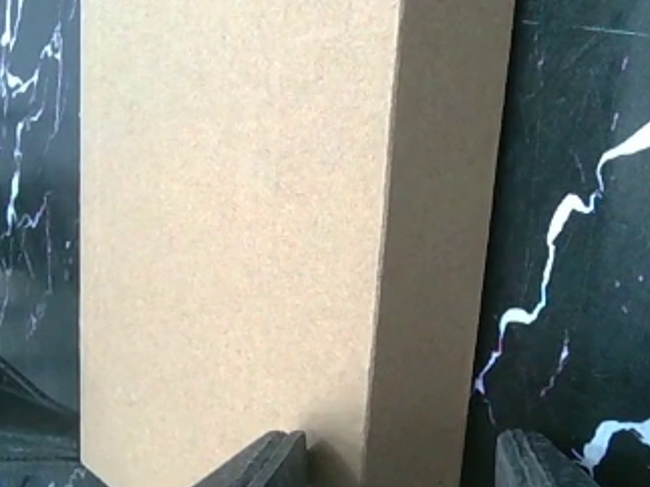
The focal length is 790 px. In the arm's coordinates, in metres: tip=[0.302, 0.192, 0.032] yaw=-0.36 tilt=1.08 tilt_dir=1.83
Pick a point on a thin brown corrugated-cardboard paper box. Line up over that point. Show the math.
Thin brown corrugated-cardboard paper box: at (300, 27)
Where the gripper would land: (399, 444)
Gap right in the picture: about -0.012 m
Gap up in the picture: about 0.077 m
Picture right, in the arm's axes = (cos(yaw), sin(yaw)) = (cos(-0.36), sin(-0.36)) = (0.936, -0.352)
Picture up, in the arm's axes = (-sin(yaw), cos(yaw)) = (0.352, 0.936)
Move = gap right * picture right + gap up * picture up = -0.012 * (0.936, -0.352) + 0.077 * (0.352, 0.936) = (0.016, 0.076) m
Goal = tip + move = (0.302, 0.192) + (0.016, 0.076) = (0.318, 0.268) m
Length of the move = sqrt(0.016^2 + 0.076^2) = 0.078 m
Lined up before moving (within 0.02 m)? 0.078 >= 0.02, so no
